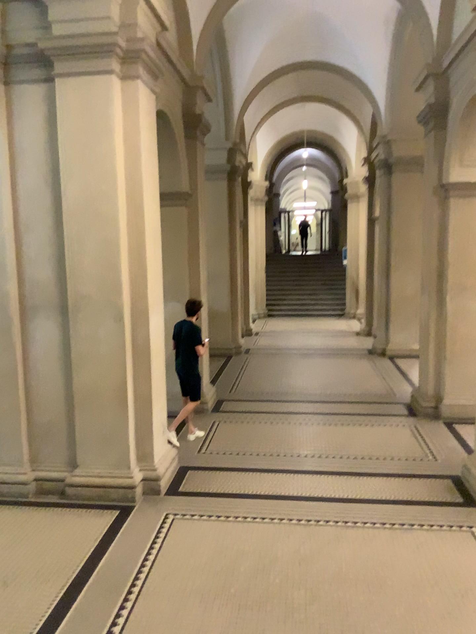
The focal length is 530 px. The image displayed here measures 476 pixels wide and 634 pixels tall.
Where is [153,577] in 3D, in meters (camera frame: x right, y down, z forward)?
(-0.62, 1.91, 3.84)

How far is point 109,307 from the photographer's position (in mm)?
4914

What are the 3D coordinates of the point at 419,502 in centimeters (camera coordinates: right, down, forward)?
(169, 176, 494)

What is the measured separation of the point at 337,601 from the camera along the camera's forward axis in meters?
3.55

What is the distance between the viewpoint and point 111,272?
4.89m

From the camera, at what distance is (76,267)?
4.84 metres

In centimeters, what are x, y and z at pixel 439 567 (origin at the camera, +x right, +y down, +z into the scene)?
(149, 188, 393)

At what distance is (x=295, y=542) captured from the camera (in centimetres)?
429

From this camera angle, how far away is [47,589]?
146 inches

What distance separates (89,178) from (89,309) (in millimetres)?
1207

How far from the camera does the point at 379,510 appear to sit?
4.81 m

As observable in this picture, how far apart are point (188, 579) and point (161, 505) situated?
3.81ft

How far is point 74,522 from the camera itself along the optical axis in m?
4.65

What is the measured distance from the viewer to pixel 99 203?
4.84 meters
